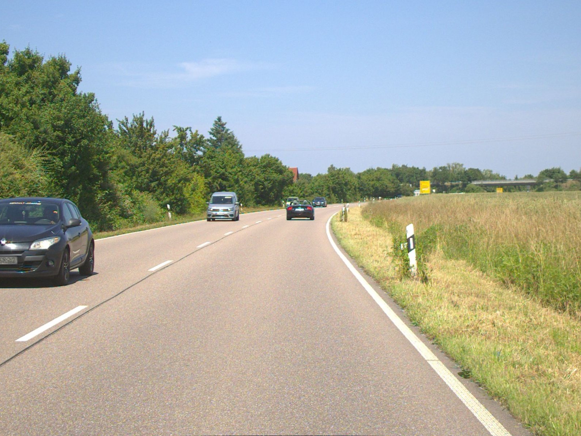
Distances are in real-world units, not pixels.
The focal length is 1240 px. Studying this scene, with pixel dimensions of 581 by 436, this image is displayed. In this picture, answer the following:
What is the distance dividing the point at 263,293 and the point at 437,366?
788 centimetres

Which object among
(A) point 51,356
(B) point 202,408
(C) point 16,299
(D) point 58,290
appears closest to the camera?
(B) point 202,408

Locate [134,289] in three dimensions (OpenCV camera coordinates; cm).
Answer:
(-240, 109, 1914)

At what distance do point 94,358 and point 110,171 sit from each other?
2098 inches

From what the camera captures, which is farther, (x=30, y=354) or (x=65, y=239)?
(x=65, y=239)

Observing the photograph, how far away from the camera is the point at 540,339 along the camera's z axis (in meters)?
12.6

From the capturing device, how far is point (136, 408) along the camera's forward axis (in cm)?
885

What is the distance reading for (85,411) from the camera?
8.77 meters

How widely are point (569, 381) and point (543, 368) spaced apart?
817mm

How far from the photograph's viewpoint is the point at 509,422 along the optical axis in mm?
8444

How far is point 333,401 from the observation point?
9.21 meters

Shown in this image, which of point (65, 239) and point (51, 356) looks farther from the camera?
point (65, 239)

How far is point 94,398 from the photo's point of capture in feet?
30.4

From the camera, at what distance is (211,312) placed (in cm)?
1582

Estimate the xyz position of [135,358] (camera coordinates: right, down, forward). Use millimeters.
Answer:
(-1430, 1287, 11446)

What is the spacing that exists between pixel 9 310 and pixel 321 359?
19.7 ft

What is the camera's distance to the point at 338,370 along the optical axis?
10.7m

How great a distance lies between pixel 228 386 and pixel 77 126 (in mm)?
45167

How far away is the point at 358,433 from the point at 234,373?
2705 millimetres

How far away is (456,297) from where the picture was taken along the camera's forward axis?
16949 mm

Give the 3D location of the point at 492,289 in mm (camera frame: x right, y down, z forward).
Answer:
(3160, 1104, 19487)

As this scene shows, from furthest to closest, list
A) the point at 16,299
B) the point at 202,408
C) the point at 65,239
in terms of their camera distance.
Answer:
the point at 65,239, the point at 16,299, the point at 202,408

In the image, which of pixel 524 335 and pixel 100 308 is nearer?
pixel 524 335
